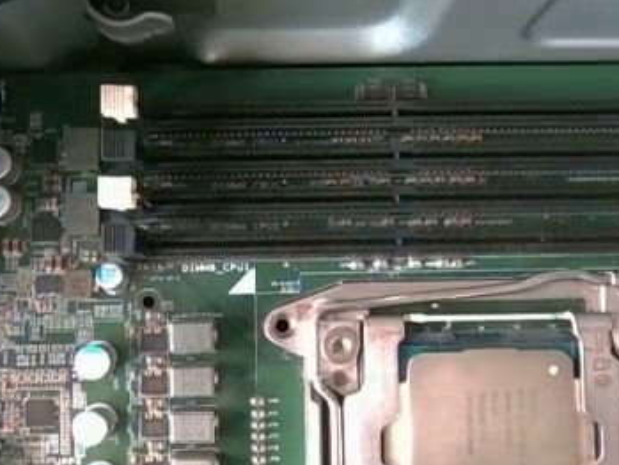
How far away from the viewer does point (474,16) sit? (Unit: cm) 15.8 cm.
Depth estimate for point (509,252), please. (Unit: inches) 6.8 in.
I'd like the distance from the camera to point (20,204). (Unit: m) 0.164 m.
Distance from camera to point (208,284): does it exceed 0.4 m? Nope.
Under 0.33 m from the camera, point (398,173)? Yep.
